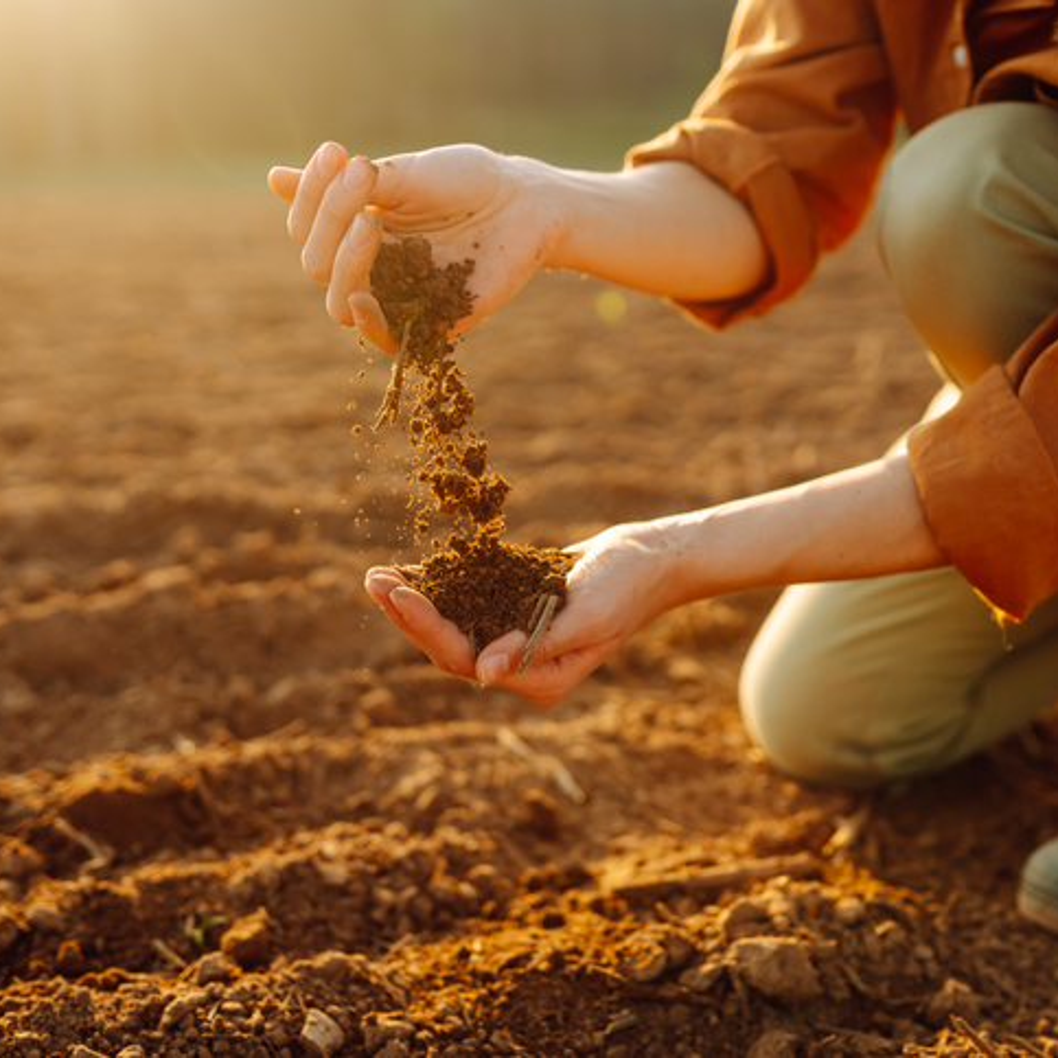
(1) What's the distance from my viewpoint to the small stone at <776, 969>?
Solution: Its depth is about 34.1 in.
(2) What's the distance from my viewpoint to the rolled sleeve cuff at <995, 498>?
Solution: Its depth is about 31.0 in.
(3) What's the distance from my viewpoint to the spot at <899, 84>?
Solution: Its depth is about 39.8 in.
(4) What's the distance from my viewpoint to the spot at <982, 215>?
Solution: Its depth is about 34.4 in.
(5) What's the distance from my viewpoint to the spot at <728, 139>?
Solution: Its depth is about 38.9 in.
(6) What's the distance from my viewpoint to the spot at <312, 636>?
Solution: Its depth is about 50.1 in.
